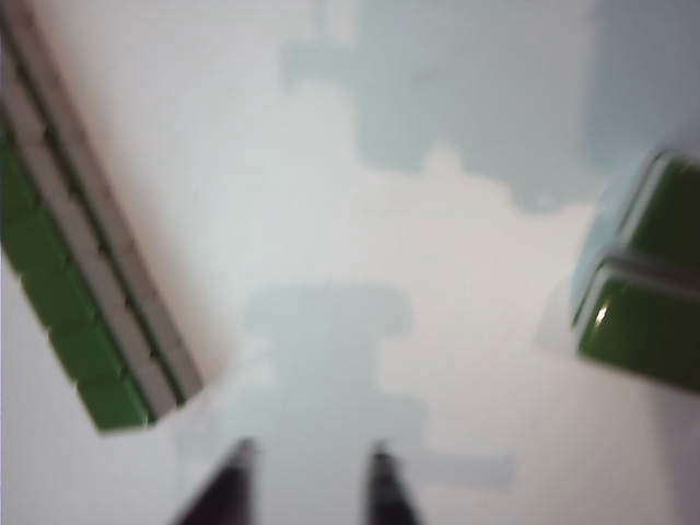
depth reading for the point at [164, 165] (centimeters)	27
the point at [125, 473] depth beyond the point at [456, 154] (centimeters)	15
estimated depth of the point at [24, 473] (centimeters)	41
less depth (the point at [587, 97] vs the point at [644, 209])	point at [644, 209]
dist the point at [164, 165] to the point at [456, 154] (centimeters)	16
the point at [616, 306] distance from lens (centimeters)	17
